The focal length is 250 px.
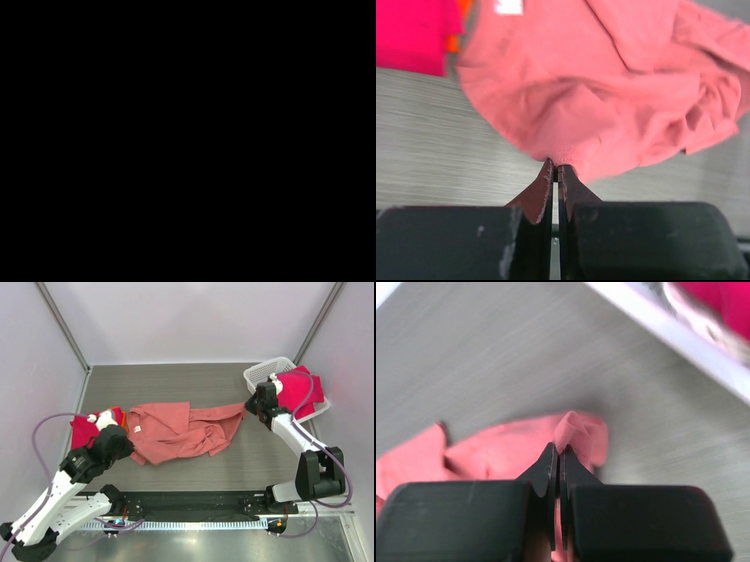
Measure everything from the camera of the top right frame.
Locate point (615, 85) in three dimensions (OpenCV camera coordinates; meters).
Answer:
(0.073, -0.078, 0.353)

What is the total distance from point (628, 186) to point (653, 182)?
0.157 ft

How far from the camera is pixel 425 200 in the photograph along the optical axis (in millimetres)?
308

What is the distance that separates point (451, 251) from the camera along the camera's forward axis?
30 mm

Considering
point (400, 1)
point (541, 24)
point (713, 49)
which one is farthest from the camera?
point (713, 49)

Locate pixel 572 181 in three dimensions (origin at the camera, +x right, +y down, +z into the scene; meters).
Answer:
(0.004, 0.018, 0.109)

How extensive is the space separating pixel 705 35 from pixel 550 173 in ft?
1.288

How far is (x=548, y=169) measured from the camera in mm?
128

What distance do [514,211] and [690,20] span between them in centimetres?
44.5

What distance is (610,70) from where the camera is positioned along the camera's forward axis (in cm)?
36.4

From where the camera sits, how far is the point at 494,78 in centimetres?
30.9

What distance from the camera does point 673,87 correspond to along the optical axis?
1.231 ft

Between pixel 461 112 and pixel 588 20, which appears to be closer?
pixel 461 112

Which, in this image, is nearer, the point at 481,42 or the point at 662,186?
the point at 481,42

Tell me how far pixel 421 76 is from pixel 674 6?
37.4cm

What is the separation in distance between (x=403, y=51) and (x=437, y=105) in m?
0.079

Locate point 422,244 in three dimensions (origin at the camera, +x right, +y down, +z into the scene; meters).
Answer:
(-0.018, 0.013, 0.031)

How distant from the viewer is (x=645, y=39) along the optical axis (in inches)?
14.98

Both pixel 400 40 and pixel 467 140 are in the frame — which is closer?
pixel 400 40

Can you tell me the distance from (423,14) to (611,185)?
0.323 m

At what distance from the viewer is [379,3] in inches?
8.81

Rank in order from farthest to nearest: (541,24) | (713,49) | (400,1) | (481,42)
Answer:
1. (713,49)
2. (541,24)
3. (481,42)
4. (400,1)

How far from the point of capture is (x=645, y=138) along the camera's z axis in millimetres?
369
